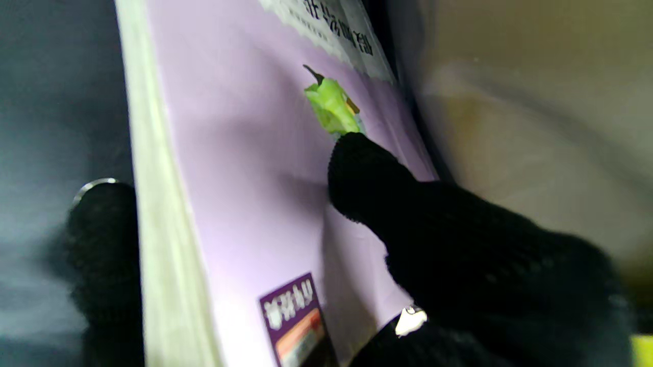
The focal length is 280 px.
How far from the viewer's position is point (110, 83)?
0.107 metres

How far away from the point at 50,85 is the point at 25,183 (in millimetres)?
34

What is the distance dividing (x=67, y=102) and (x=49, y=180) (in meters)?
0.028

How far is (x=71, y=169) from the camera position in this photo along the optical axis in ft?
0.311

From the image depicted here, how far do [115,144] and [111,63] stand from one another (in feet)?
0.105

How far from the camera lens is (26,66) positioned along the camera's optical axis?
0.089m

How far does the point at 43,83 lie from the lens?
0.300 feet

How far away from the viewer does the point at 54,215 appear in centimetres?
9.1

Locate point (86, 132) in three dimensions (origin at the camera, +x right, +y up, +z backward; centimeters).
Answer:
(-8.1, 1.8, -9.9)

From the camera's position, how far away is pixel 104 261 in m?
0.068

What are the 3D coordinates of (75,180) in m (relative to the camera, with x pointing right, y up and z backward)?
(-0.083, 0.001, -0.096)

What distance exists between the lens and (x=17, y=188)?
85mm

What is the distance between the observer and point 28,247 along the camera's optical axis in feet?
0.283

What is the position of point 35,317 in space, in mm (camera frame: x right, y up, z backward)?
(-89, -43, -86)

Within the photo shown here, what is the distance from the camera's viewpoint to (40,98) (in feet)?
0.297
